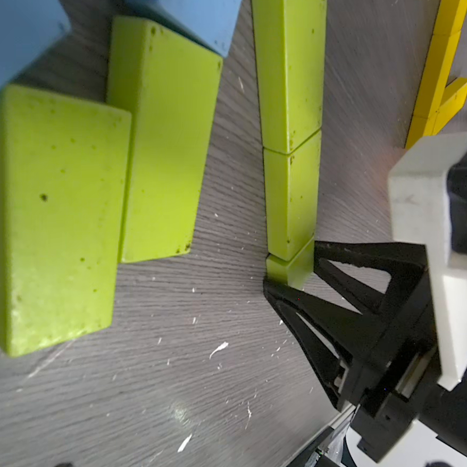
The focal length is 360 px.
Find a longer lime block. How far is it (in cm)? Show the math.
Location: (52, 139)
Opposite edges: (33, 350), (57, 94)
Size in pixels = √((57 − 33)² + (350 − 94)²) = 257 px
Real size ≈ 6.0 cm
Distance = focal length × real size / size in pixels = 360 × 6.0 / 257 = 8.4 cm
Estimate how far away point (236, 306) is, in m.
0.200
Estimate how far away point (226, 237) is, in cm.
16.7
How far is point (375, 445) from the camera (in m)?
0.173
